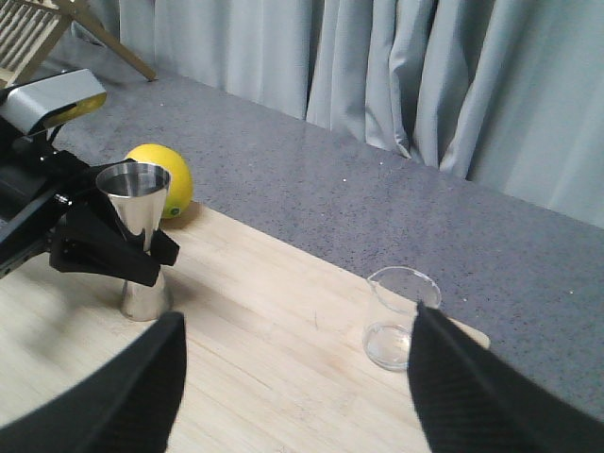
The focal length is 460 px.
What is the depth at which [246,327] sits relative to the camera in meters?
0.360

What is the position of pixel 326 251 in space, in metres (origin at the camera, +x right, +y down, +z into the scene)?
(0.022, 0.037, 0.486)

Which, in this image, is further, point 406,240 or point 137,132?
point 137,132

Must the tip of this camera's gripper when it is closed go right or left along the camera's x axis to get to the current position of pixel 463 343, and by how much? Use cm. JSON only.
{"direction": "right", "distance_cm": 3.2}

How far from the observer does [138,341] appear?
9.5 cm

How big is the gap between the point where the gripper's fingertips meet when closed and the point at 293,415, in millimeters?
206

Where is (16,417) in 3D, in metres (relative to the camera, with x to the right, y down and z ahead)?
(-0.174, 0.121, 0.280)

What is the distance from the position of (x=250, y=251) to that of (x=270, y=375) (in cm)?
14.4

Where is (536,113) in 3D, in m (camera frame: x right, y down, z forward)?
(0.301, -0.134, 0.607)

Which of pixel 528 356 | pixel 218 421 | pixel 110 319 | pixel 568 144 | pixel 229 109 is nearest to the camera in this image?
pixel 218 421

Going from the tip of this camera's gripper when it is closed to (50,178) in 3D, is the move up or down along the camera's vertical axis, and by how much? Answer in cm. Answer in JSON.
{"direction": "up", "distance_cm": 5.6}

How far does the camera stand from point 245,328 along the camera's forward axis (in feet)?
1.177

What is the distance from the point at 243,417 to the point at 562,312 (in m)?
0.324

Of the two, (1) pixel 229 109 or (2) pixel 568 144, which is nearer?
(2) pixel 568 144

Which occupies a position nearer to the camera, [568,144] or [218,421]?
[218,421]

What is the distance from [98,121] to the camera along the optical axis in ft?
2.317

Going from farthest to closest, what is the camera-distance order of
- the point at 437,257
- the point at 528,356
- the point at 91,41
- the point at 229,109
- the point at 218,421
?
the point at 91,41, the point at 229,109, the point at 437,257, the point at 528,356, the point at 218,421

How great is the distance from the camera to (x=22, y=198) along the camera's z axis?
0.948ft

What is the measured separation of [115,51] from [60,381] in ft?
2.134

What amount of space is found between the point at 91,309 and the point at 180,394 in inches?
11.42

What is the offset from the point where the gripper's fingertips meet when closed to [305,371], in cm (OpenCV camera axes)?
(-0.1, 7.9, 21.3)

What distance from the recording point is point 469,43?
603mm

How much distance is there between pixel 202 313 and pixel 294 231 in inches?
6.70

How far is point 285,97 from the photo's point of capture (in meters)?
0.808

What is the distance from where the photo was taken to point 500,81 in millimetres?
609

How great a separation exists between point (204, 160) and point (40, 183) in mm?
344

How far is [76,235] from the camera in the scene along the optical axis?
28.8cm
